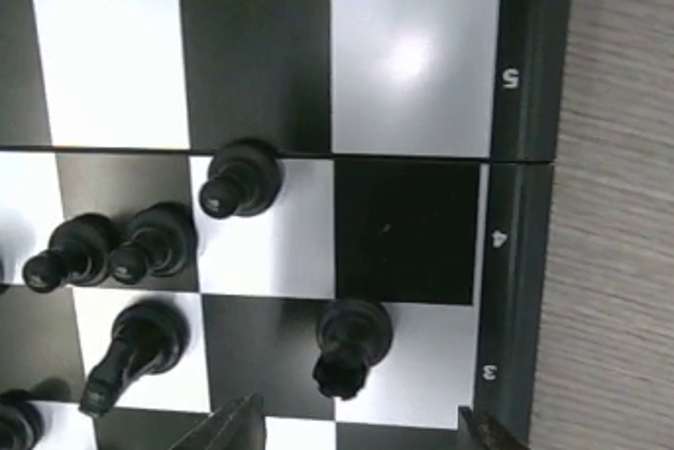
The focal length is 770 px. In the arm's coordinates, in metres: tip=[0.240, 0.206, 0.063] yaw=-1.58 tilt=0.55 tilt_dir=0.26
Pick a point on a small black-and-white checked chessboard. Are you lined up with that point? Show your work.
Small black-and-white checked chessboard: at (34, 44)
Where the gripper would land: (378, 369)
Error right in the image ≈ -0.075 m
Error up in the image ≈ 0.069 m
Image right, in the arm's axes = (cos(yaw), sin(yaw)) = (cos(-1.58), sin(-1.58)) = (-0.009, -1.000)
Image up, in the arm's axes = (-sin(yaw), cos(yaw)) = (1.000, -0.009)
Move = error right × image right + error up × image up = -0.075 × (-0.009, -1.000) + 0.069 × (1.000, -0.009) = (0.070, 0.074) m
Goal = tip + move = (0.240, 0.206) + (0.070, 0.074) = (0.310, 0.280) m
Length of the move = √(0.070² + 0.074²) = 0.102 m
Lined up (within 0.02 m)? 0.102 ≥ 0.02, so no
